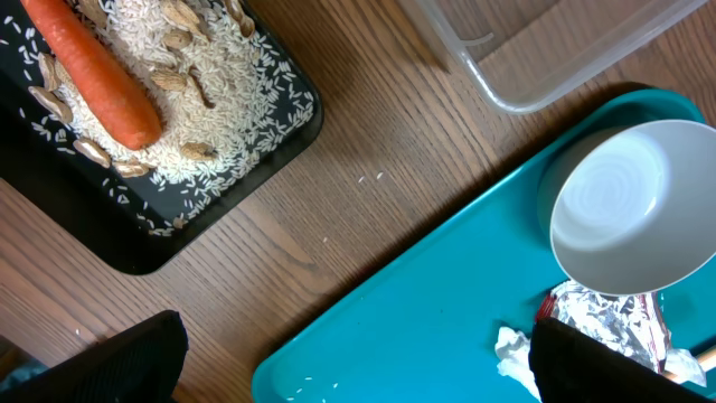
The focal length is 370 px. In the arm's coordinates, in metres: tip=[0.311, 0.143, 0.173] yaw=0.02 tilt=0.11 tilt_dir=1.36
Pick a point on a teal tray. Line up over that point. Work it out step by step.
Teal tray: pixel (398, 346)
Spot straight below the gripper: (352, 164)
Error right in the image ≈ 0.042 m
Error up in the image ≈ -0.163 m
Image right, in the arm's axes = (cos(yaw), sin(yaw)) = (cos(0.02), sin(0.02)) = (1.000, 0.020)
Image up, in the arm's axes = (-sin(yaw), cos(yaw)) = (-0.020, 1.000)
Move = error right · image right + error up · image up = 0.042 · (1.000, 0.020) + (-0.163) · (-0.020, 1.000) = (0.045, -0.162) m
Target = tip + move = (0.311, 0.143) + (0.045, -0.162) = (0.356, -0.019) m
Length of the move = √(0.045² + (-0.162)²) = 0.168 m
Already lined up (within 0.02 m)? 0.168 ≥ 0.02, so no
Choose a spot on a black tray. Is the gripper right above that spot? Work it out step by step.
Black tray: pixel (58, 179)
Spot straight below the gripper: (352, 164)
Error right in the image ≈ -0.201 m
Error up in the image ≈ -0.008 m
Image right, in the arm's axes = (cos(yaw), sin(yaw)) = (cos(0.02), sin(0.02)) = (1.000, 0.020)
Image up, in the arm's axes = (-sin(yaw), cos(yaw)) = (-0.020, 1.000)
Move = error right · image right + error up · image up = -0.201 · (1.000, 0.020) + (-0.008) · (-0.020, 1.000) = (-0.201, -0.012) m
Target = tip + move = (0.311, 0.143) + (-0.201, -0.012) = (0.110, 0.131) m
Length of the move = √((-0.201)² + (-0.012)²) = 0.201 m
Lined up (within 0.02 m)? 0.201 ≥ 0.02, so no
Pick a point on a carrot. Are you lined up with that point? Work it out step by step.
Carrot: pixel (115, 96)
Spot straight below the gripper: (352, 164)
Error right in the image ≈ -0.141 m
Error up in the image ≈ 0.049 m
Image right, in the arm's axes = (cos(yaw), sin(yaw)) = (cos(0.02), sin(0.02)) = (1.000, 0.020)
Image up, in the arm's axes = (-sin(yaw), cos(yaw)) = (-0.020, 1.000)
Move = error right · image right + error up · image up = -0.141 · (1.000, 0.020) + 0.049 · (-0.020, 1.000) = (-0.142, 0.046) m
Target = tip + move = (0.311, 0.143) + (-0.142, 0.046) = (0.169, 0.189) m
Length of the move = √((-0.142)² + 0.046²) = 0.149 m
Lined up (within 0.02 m)? 0.149 ≥ 0.02, so no
